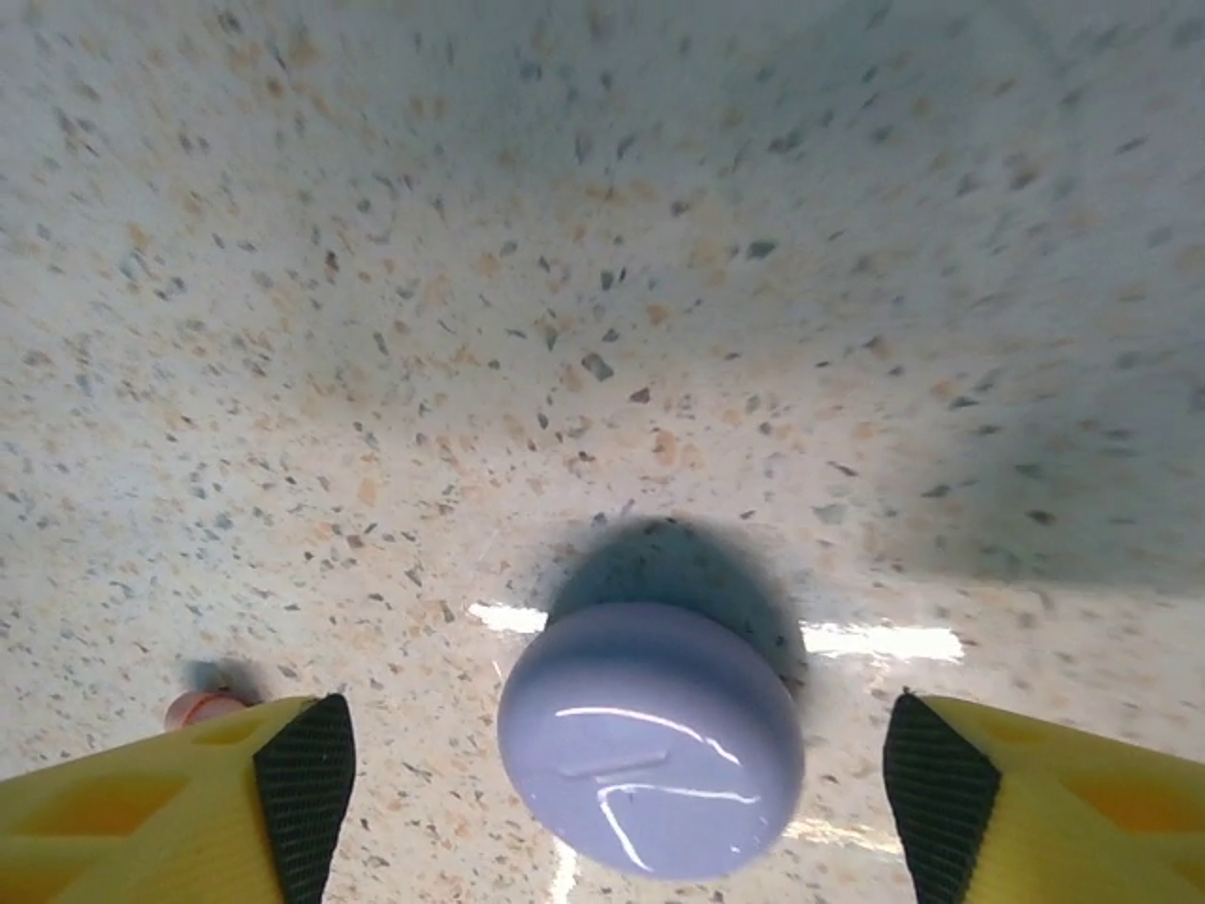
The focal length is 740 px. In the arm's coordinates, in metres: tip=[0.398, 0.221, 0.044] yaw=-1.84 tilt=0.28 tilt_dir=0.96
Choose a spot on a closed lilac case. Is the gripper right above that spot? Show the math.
Closed lilac case: at (650, 741)
Spot straight below the gripper: (644, 657)
Gap right in the picture ≈ 0.002 m
Gap up in the picture ≈ -0.012 m
Picture right, in the arm's axes = (cos(yaw), sin(yaw)) = (cos(-1.84), sin(-1.84)) = (-0.266, -0.964)
Picture up, in the arm's axes = (-sin(yaw), cos(yaw)) = (0.964, -0.266)
Move = gap right * picture right + gap up * picture up = 0.002 * (-0.266, -0.964) + (-0.012) * (0.964, -0.266) = (-0.012, 0.001) m
New position = tip + move = (0.398, 0.221) + (-0.012, 0.001) = (0.386, 0.222) m
Length of the move = sqrt((-0.012)^2 + 0.001^2) = 0.012 m
Lined up (within 0.02 m)? 0.012 < 0.02, so yes
